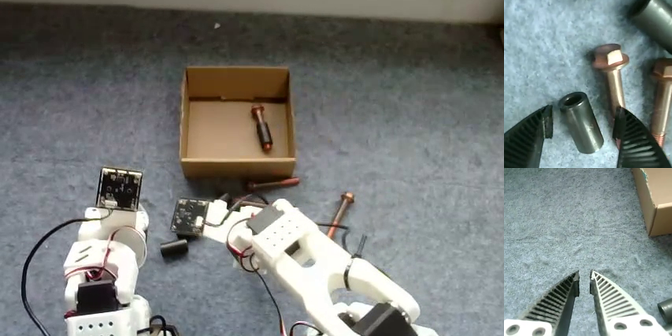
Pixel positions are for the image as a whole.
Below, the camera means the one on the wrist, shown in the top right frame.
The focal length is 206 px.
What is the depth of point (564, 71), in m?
0.113
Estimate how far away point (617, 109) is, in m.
0.118
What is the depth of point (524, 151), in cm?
8.8
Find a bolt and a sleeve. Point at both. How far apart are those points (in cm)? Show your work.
Bolt: at (613, 73), depth: about 11.0 cm
Sleeve: at (581, 123), depth: about 11.2 cm
Gap across the image: about 3.2 cm
Depth gap = 11.2 - 11.0 = 0.2 cm
Straight-line distance = sqrt(gap across the image^2 + depth gap^2) = sqrt(3.2^2 + 0.2^2) = 3.2 cm
